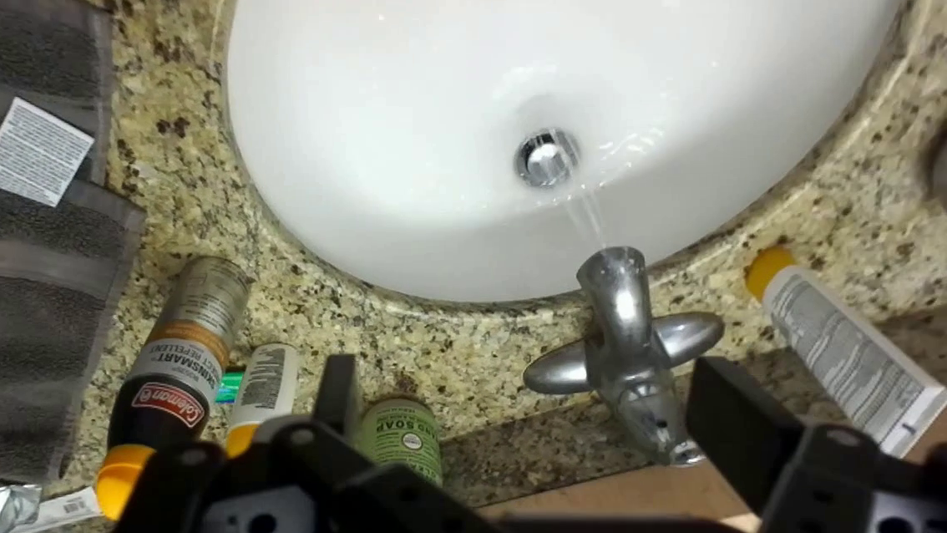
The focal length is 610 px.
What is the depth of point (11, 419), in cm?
47.8
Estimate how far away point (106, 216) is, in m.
0.416
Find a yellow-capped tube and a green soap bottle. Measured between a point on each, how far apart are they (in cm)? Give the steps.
Yellow-capped tube: at (838, 342), depth ~ 37.1 cm
Green soap bottle: at (405, 439), depth ~ 48.4 cm
Offset across the image ~ 27.6 cm
Depth offset = 48.4 - 37.1 = 11.3 cm
Distance = sqrt(offset across the image**2 + depth offset**2) = sqrt(27.6**2 + 11.3**2) = 29.8 cm
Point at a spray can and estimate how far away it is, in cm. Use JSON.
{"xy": [179, 360], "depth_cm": 35.7}
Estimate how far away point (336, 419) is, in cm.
12.5
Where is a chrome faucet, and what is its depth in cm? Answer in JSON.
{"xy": [620, 318], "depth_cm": 38.8}
